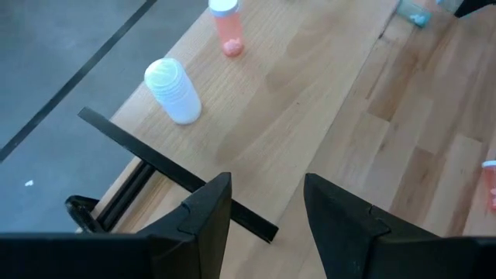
the depth at the white bottle located at column 167, row 81 in centimeters? 19.9 centimeters
the depth at the pink bottle located at column 233, row 43 in centimeters? 26.2 centimeters
Could you tell me the width of the white bottle located at column 167, row 81 in centimeters? 3.2 centimeters
How long is the white bottle located at column 167, row 81 in centimeters? 6.3 centimeters
